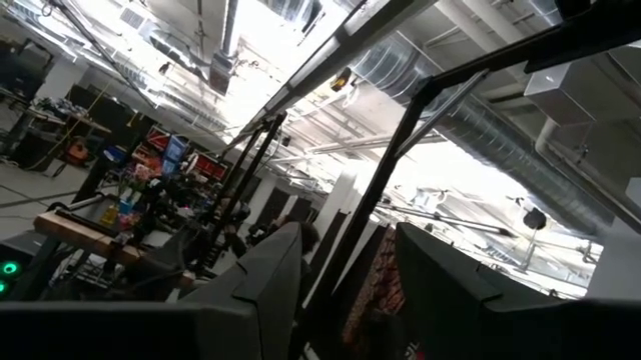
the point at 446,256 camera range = 78 mm.
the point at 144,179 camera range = 2328 mm.
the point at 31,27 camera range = 4487 mm.
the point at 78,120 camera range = 4763 mm.
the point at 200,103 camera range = 5148 mm.
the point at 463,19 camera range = 1994 mm.
